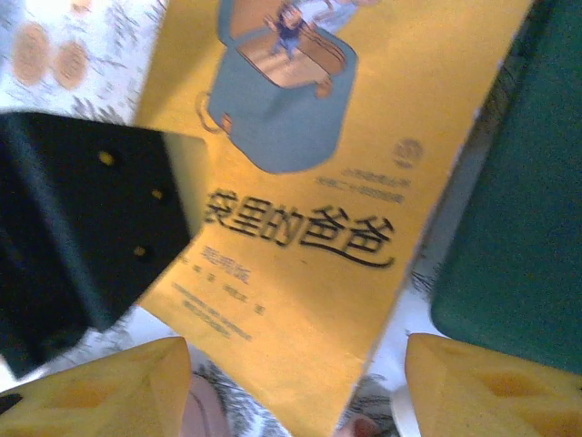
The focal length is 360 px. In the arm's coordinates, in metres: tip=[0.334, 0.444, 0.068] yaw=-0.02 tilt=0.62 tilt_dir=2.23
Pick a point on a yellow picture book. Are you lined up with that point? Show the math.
Yellow picture book: at (330, 111)
Spot straight below the gripper: (334, 323)
Offset right in the image ≈ -0.001 m
Offset up in the image ≈ 0.075 m
Image right, in the arm's axes = (cos(yaw), sin(yaw)) = (cos(-0.02), sin(-0.02)) = (1.000, -0.020)
Image up, in the arm's axes = (-sin(yaw), cos(yaw)) = (0.020, 1.000)
Move = offset right * image right + offset up * image up = -0.001 * (1.000, -0.020) + 0.075 * (0.020, 1.000) = (0.001, 0.075) m
Goal = tip + move = (0.334, 0.444) + (0.001, 0.075) = (0.335, 0.519) m
Distance to move = sqrt(0.001^2 + 0.075^2) = 0.075 m
Lined up (within 0.02 m)? 0.075 >= 0.02, so no
